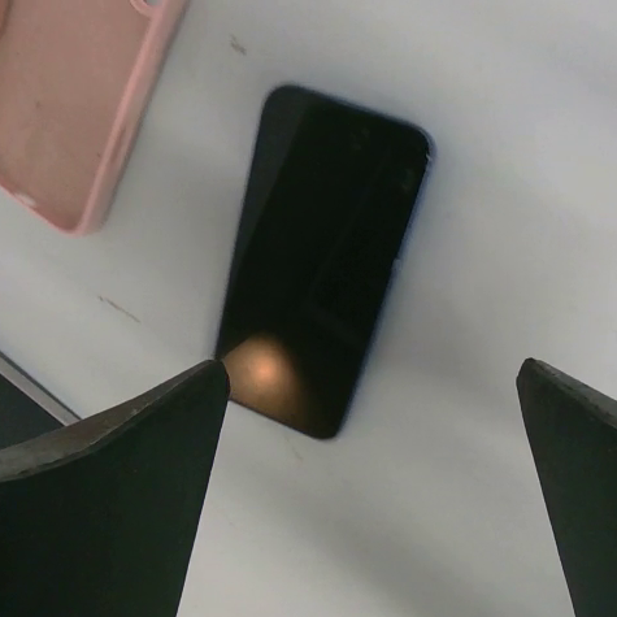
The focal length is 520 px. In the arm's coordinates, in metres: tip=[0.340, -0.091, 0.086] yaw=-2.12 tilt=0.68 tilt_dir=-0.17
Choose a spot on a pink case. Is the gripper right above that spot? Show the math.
Pink case: pixel (68, 68)
Where the gripper would land: (423, 301)
Offset right in the picture ≈ -0.157 m
Offset up in the picture ≈ 0.099 m
Picture right, in the arm's axes = (cos(yaw), sin(yaw)) = (cos(-2.12), sin(-2.12)) = (-0.522, -0.853)
Picture up, in the arm's axes = (-sin(yaw), cos(yaw)) = (0.853, -0.522)
Move = offset right * picture right + offset up * picture up = -0.157 * (-0.522, -0.853) + 0.099 * (0.853, -0.522) = (0.166, 0.082) m
Goal = tip + move = (0.340, -0.091) + (0.166, 0.082) = (0.506, -0.009) m
Length of the move = sqrt(0.166^2 + 0.082^2) = 0.185 m
Lined up (within 0.02 m)? 0.185 >= 0.02, so no
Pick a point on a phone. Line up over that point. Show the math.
Phone: pixel (337, 174)
Where the gripper would land: (423, 301)
Offset right in the picture ≈ -0.032 m
Offset up in the picture ≈ 0.053 m
Picture right, in the arm's axes = (cos(yaw), sin(yaw)) = (cos(-2.12), sin(-2.12)) = (-0.522, -0.853)
Picture up, in the arm's axes = (-sin(yaw), cos(yaw)) = (0.853, -0.522)
Move = offset right * picture right + offset up * picture up = -0.032 * (-0.522, -0.853) + 0.053 * (0.853, -0.522) = (0.062, 0.000) m
Goal = tip + move = (0.340, -0.091) + (0.062, 0.000) = (0.402, -0.091) m
Length of the move = sqrt(0.062^2 + 0.000^2) = 0.062 m
Lined up to begin with (within 0.02 m)? 0.062 >= 0.02, so no
